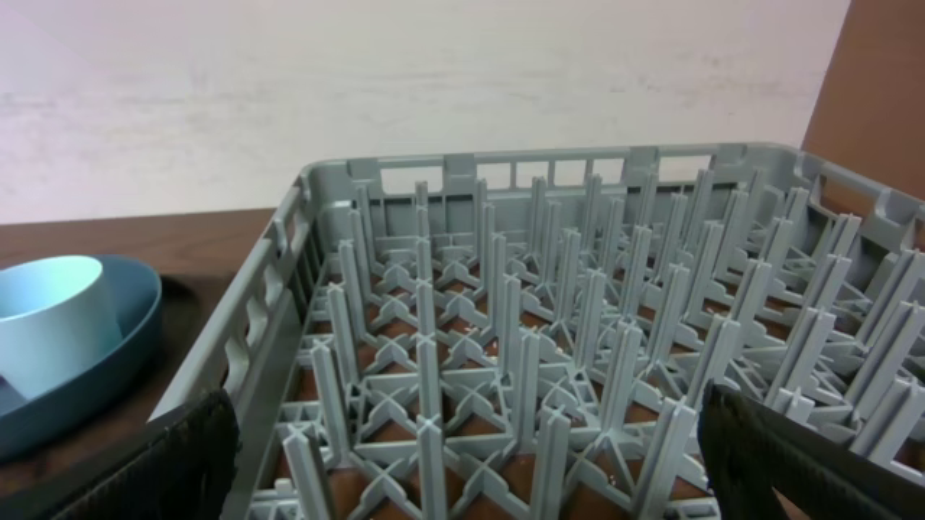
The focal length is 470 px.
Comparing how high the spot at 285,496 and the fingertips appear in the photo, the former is lower.
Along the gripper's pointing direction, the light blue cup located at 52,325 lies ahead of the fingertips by 6.2 in.
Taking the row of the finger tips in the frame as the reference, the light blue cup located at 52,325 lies above it.
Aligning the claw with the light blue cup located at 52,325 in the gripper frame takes 9.4 in to the left and 3.1 in down.
